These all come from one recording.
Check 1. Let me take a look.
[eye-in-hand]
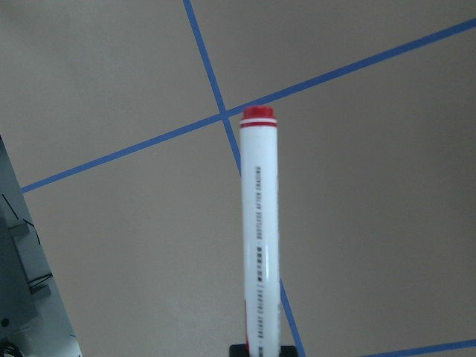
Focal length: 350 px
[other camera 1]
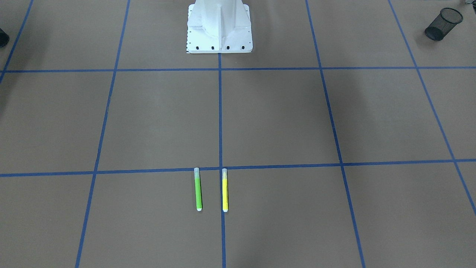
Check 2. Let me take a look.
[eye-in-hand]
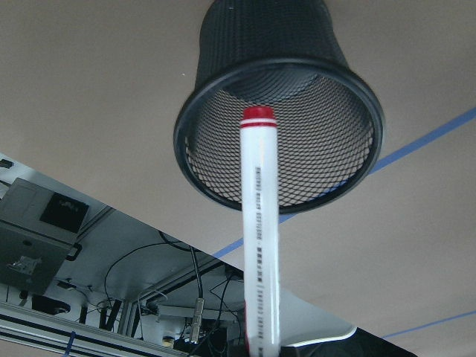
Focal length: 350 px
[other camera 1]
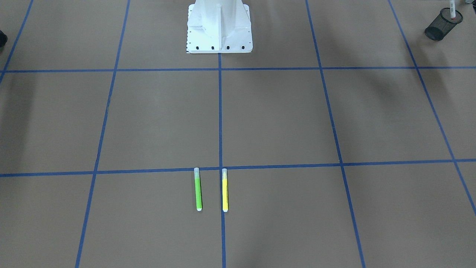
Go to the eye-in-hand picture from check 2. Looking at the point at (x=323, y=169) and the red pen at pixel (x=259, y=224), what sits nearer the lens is the red pen at pixel (x=259, y=224).
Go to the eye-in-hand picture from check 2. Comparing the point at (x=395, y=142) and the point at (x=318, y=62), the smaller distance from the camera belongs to the point at (x=318, y=62).
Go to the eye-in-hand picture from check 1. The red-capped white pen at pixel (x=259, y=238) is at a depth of 0.13 m.
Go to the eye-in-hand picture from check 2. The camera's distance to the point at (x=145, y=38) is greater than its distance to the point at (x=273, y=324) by 0.10 m.
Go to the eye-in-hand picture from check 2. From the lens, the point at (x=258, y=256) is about 0.12 m away.
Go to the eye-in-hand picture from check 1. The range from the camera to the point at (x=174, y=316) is 0.57 m.
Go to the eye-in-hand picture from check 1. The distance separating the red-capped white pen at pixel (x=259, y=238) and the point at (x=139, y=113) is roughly 0.45 m.
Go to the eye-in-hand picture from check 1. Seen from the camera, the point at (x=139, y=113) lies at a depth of 0.53 m.
